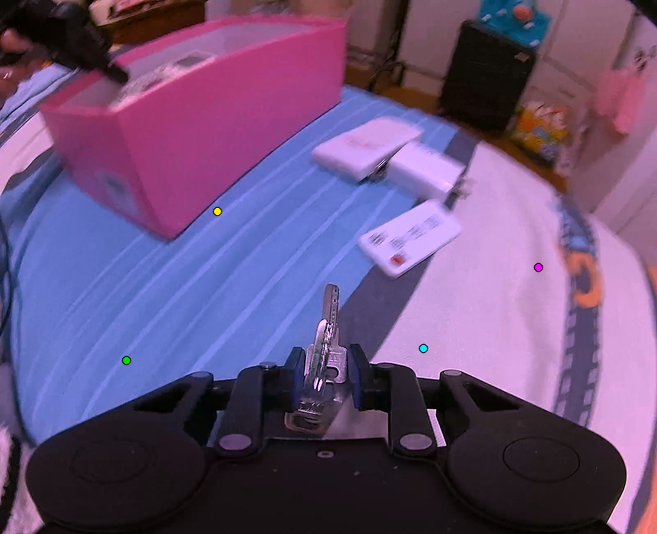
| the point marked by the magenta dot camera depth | 22.2 centimetres |
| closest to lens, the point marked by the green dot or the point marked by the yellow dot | the point marked by the green dot |
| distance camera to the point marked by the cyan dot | 18.1 centimetres |
